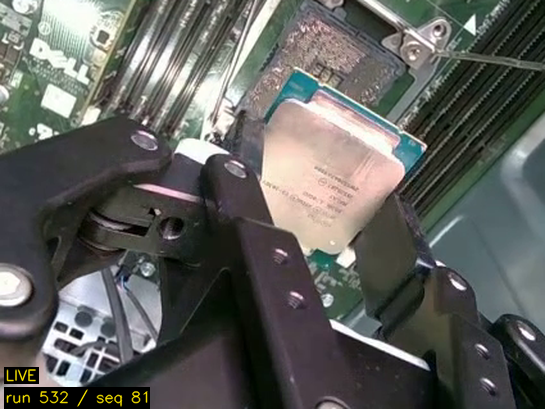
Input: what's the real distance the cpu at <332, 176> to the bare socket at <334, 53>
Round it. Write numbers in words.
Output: nine centimetres
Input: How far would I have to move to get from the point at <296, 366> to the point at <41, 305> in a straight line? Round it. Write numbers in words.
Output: three centimetres
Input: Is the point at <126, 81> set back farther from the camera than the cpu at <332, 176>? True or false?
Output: true
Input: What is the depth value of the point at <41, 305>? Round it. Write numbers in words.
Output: six centimetres
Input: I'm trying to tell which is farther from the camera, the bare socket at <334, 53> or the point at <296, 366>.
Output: the bare socket at <334, 53>
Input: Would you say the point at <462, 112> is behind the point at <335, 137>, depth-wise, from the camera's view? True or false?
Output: true
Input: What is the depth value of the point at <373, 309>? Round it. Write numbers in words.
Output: thirteen centimetres
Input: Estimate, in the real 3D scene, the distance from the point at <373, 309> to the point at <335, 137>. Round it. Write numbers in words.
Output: five centimetres
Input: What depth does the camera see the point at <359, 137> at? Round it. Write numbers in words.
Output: fourteen centimetres
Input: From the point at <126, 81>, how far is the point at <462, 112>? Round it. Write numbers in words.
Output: fifteen centimetres
